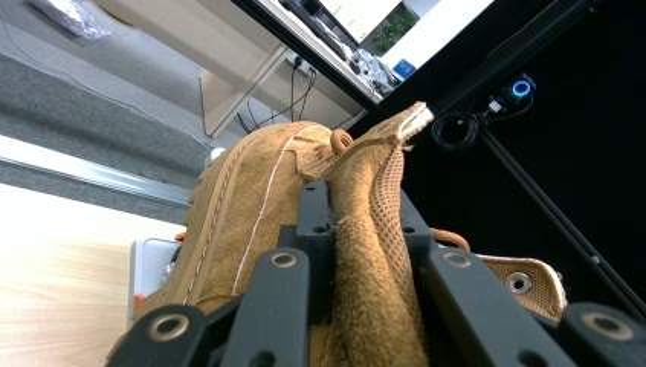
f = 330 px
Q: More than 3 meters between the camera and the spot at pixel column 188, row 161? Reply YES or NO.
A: NO
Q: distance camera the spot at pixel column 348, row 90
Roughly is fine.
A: 1.1 meters
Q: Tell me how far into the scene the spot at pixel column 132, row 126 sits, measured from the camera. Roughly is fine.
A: 1.4 meters
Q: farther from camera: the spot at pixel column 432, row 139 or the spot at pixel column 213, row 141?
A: The spot at pixel column 213, row 141
